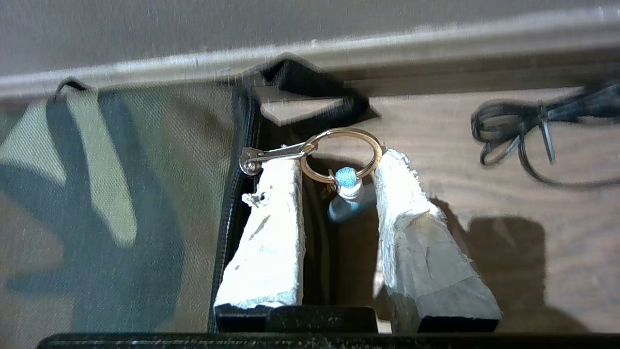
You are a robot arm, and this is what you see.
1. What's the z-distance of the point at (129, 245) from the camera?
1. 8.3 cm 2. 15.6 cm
2.
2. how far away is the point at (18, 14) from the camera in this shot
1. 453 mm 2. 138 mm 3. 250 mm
3.
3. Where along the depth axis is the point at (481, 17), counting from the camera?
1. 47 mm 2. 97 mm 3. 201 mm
3.
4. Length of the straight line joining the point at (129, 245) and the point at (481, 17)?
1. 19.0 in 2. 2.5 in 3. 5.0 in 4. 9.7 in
4.
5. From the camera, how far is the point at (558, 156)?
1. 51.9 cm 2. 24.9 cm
2.
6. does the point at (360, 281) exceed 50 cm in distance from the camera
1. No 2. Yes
1.
